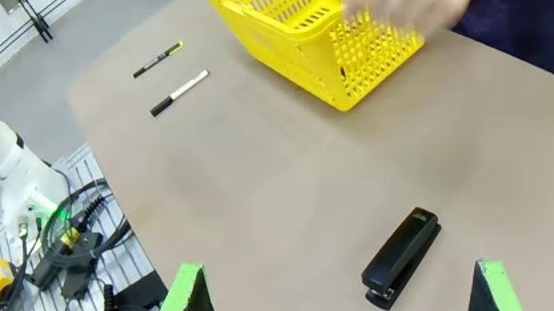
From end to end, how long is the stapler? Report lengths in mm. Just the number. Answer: 120
